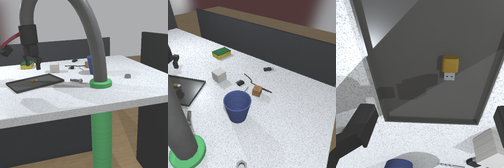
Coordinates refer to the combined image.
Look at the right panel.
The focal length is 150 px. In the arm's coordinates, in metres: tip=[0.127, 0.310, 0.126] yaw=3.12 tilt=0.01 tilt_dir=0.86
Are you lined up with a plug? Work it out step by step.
Plug: pixel (450, 66)
Going straight down, the gripper lands at: (437, 63)
Error right in the picture ≈ 0.013 m
Error up in the picture ≈ 0.002 m
Picture right, in the arm's axes = (cos(yaw), sin(yaw)) = (cos(3.12), sin(3.12)) = (-1.000, 0.022)
Picture up, in the arm's axes = (-sin(yaw), cos(yaw)) = (-0.022, -1.000)
Move = error right × picture right + error up × picture up = 0.013 × (-1.000, 0.022) + 0.002 × (-0.022, -1.000) = (-0.013, -0.002) m
Target = tip + move = (0.127, 0.310) + (-0.013, -0.002) = (0.114, 0.308) m
Length of the move = √((-0.013)² + (-0.002)²) = 0.013 m
Lined up (within 0.02 m)? 0.013 < 0.02, so yes
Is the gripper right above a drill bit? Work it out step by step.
Drill bit: pixel (451, 165)
Going straight down, the gripper lands at: (437, 63)
Error right in the picture ≈ 0.038 m
Error up in the picture ≈ -0.285 m
Picture right, in the arm's axes = (cos(yaw), sin(yaw)) = (cos(3.12), sin(3.12)) = (-1.000, 0.022)
Picture up, in the arm's axes = (-sin(yaw), cos(yaw)) = (-0.022, -1.000)
Move = error right × picture right + error up × picture up = 0.038 × (-1.000, 0.022) + (-0.285) × (-0.022, -1.000) = (-0.032, 0.286) m
Target = tip + move = (0.127, 0.310) + (-0.032, 0.286) = (0.095, 0.596) m
Length of the move = √((-0.032)² + 0.286²) = 0.288 m
Lined up (within 0.02 m)? 0.288 ≥ 0.02, so no
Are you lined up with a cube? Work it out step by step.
Cube: pixel (492, 150)
Going straight down, the gripper lands at: (437, 63)
Error right in the picture ≈ 0.087 m
Error up in the picture ≈ -0.135 m
Picture right, in the arm's axes = (cos(yaw), sin(yaw)) = (cos(3.12), sin(3.12)) = (-1.000, 0.022)
Picture up, in the arm's axes = (-sin(yaw), cos(yaw)) = (-0.022, -1.000)
Move = error right × picture right + error up × picture up = 0.087 × (-1.000, 0.022) + (-0.135) × (-0.022, -1.000) = (-0.084, 0.137) m
Target = tip + move = (0.127, 0.310) + (-0.084, 0.137) = (0.043, 0.447) m
Length of the move = √((-0.084)² + 0.137²) = 0.161 m
Lined up (within 0.02 m)? 0.161 ≥ 0.02, so no
